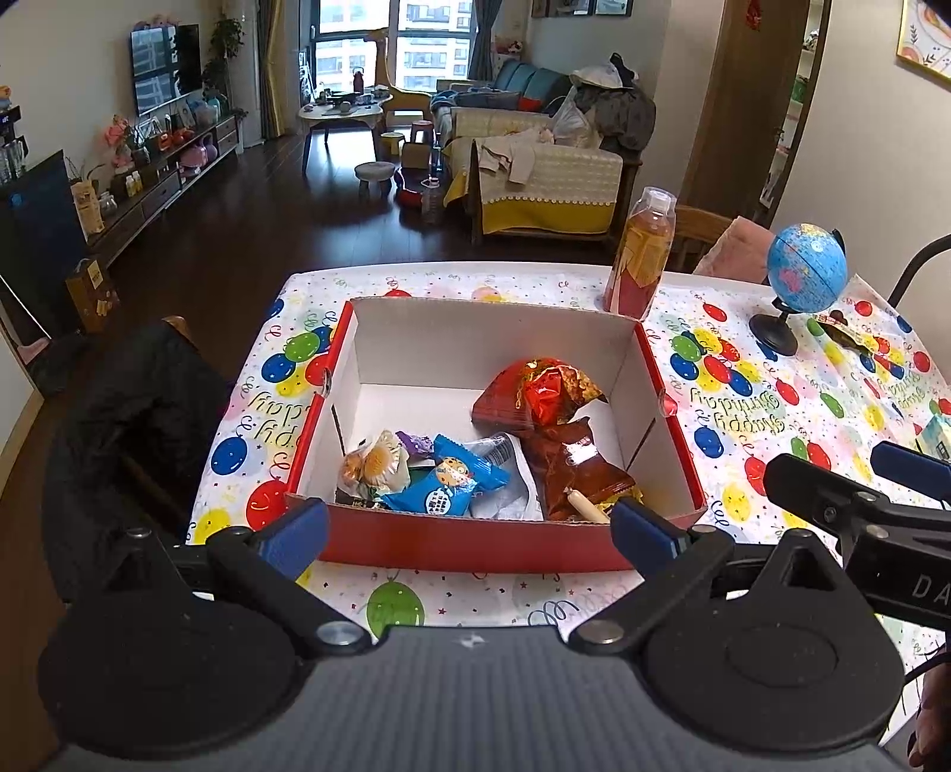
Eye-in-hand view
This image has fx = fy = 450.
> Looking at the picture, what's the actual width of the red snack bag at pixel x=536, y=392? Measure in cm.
5.9 cm.
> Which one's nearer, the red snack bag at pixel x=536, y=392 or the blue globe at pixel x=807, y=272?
The red snack bag.
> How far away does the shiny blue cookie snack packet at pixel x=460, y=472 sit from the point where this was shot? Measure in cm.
33.7 cm.
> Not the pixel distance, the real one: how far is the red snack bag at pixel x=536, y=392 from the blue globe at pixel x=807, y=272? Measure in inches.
18.4 in.
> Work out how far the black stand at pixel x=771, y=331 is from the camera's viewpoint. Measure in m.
0.603 m.
